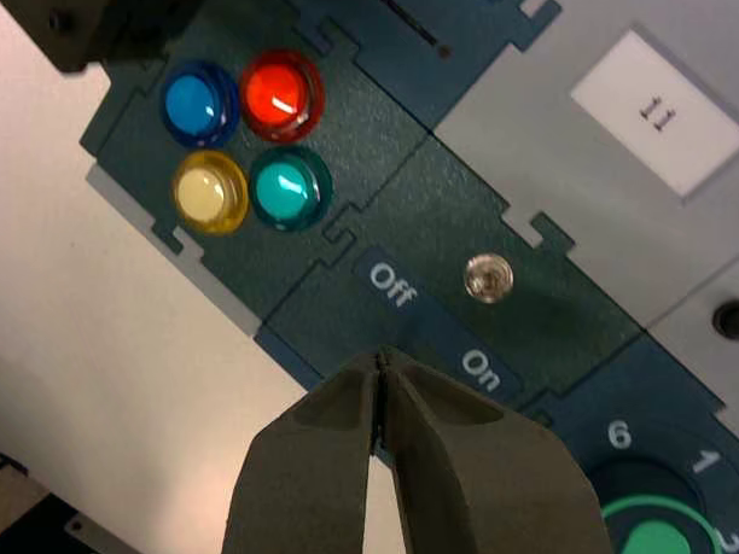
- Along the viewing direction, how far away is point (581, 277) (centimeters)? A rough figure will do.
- That's 17 cm.
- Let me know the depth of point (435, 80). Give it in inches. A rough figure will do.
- 7 in, roughly.
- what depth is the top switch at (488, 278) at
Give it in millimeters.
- It's roughly 182 mm from the lens.
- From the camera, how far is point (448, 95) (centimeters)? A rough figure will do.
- It's 17 cm away.
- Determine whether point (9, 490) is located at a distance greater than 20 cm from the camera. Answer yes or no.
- Yes
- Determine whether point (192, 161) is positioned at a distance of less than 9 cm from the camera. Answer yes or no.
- No
